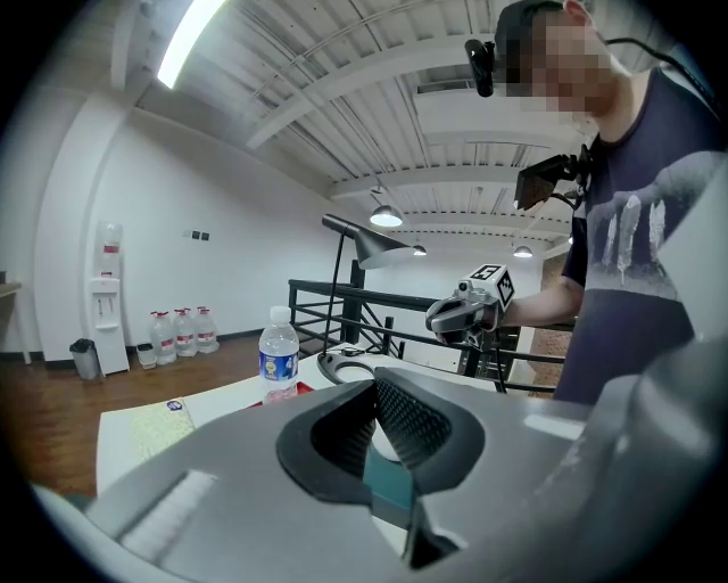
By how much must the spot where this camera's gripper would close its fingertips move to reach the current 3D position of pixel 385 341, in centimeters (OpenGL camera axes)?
(33.1, -103.9, -330.6)

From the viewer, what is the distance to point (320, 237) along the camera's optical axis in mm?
3204

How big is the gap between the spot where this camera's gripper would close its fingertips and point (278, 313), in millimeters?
194

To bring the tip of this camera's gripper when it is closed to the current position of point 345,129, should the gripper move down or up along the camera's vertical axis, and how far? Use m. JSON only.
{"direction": "up", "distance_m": 2.065}

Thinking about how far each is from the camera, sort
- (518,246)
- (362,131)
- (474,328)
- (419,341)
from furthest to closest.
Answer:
1. (518,246)
2. (362,131)
3. (419,341)
4. (474,328)

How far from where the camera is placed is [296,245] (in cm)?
277.8

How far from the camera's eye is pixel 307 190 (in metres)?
2.78

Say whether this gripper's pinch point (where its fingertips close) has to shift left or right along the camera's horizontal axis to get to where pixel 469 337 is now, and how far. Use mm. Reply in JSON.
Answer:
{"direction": "right", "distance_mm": 192}

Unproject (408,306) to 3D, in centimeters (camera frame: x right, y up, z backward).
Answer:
(23.3, -11.0, -97.0)

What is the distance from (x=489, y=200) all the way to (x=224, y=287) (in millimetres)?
4647

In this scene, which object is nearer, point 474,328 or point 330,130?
point 474,328

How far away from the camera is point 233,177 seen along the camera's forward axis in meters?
1.71

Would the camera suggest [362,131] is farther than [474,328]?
Yes

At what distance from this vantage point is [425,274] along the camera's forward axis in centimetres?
462.2

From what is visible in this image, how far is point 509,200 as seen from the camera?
247.2cm

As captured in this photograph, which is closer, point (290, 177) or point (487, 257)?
point (290, 177)

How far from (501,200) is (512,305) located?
3.57 metres

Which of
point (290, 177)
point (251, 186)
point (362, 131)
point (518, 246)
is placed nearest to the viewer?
point (362, 131)

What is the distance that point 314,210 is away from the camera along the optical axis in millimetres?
2993

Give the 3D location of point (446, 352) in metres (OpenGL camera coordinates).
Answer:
(1.617, -1.345, -3.266)

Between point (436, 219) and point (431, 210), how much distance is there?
0.831 feet

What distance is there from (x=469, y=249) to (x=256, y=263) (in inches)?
185.82

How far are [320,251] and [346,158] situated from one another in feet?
5.63

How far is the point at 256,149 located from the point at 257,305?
231.5cm

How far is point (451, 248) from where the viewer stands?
4.33 metres

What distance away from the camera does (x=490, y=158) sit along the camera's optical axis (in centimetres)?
174.5

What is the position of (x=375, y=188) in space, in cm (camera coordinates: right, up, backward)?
(11.2, 150.2, -238.4)
